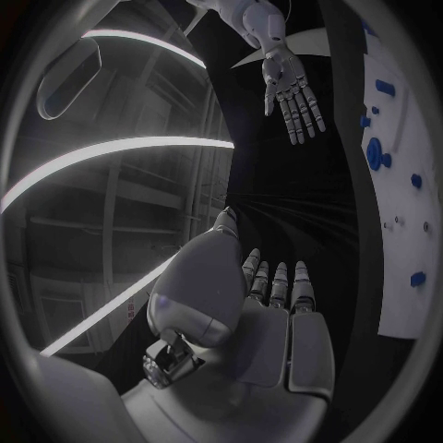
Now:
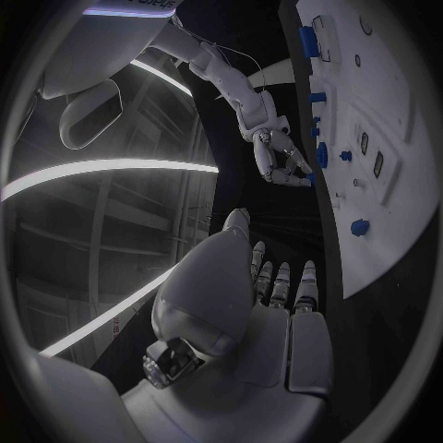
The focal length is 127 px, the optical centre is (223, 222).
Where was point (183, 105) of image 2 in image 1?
[194, 77]
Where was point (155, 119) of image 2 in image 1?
[164, 94]
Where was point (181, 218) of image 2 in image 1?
[194, 195]
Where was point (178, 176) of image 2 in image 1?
[191, 152]
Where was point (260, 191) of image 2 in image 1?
[280, 171]
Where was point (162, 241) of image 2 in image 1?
[175, 219]
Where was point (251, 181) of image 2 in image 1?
[270, 159]
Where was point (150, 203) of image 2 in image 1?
[163, 181]
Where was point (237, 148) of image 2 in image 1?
[255, 122]
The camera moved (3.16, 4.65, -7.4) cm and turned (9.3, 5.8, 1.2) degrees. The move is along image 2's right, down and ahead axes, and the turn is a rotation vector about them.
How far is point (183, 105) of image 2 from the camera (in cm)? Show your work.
In image 1: (194, 77)
Lens distortion: too large to triangulate
Depth ≈ 265.0 cm
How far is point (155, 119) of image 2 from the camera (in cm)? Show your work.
In image 1: (164, 94)
Lens distortion: too large to triangulate
Depth ≈ 207.4 cm
